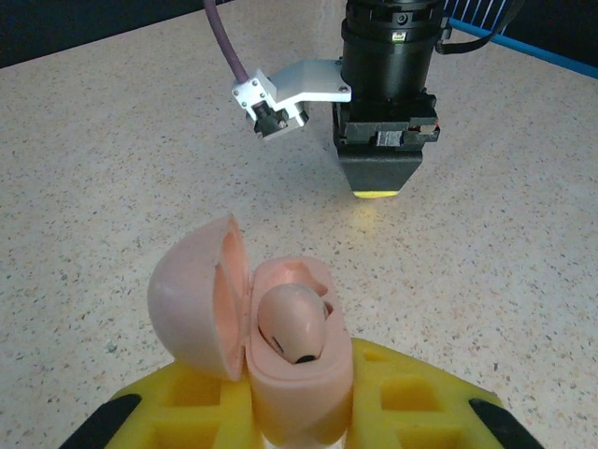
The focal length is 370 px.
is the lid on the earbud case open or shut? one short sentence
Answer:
The lid is open.
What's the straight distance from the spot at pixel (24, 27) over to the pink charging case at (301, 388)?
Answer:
about 58.3 cm
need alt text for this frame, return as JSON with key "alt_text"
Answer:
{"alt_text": "Yellow gripper fingers around a pink earbud case on a speckled surface, with a black robot arm tool in the background"}
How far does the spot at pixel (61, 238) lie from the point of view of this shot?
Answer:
about 28.3 cm
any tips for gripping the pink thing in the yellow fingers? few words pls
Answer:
Grip gently, keep it level
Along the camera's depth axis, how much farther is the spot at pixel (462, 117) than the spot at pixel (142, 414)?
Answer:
about 36.3 cm
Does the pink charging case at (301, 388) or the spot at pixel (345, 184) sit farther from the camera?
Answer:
the spot at pixel (345, 184)
